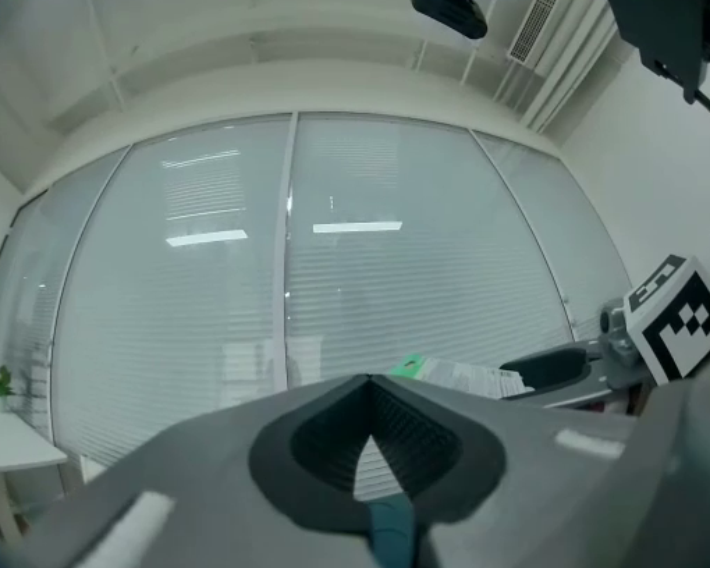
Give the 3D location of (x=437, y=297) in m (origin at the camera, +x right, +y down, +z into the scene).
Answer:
(0.244, 0.041, 0.593)

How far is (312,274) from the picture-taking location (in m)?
0.586

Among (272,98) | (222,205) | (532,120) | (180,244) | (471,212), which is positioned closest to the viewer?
(180,244)

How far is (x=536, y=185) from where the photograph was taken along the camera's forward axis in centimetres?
87.3

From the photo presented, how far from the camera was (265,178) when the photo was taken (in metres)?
0.692

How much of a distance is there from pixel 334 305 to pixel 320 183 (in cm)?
45.3

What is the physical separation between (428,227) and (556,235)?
2.353 feet

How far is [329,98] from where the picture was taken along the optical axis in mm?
946

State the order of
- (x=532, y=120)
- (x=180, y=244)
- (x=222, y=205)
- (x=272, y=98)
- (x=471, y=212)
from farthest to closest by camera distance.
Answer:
(x=532, y=120) → (x=272, y=98) → (x=471, y=212) → (x=222, y=205) → (x=180, y=244)

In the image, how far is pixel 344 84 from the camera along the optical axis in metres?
1.040

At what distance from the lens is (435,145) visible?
86.4 cm

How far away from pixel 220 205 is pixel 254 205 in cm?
12.6

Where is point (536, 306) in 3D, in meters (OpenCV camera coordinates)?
(0.648, 0.093, 0.606)

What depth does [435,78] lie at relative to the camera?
128.1 cm

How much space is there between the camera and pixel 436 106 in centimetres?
105.0

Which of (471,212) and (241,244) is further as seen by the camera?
(471,212)

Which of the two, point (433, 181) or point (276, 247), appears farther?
point (433, 181)

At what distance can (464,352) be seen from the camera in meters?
0.541

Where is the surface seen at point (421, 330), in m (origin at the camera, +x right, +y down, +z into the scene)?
(0.181, 0.130, 0.557)

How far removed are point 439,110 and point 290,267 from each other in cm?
135.5

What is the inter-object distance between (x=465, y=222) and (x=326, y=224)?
0.509 metres

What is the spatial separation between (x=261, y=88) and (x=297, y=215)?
1.133 meters
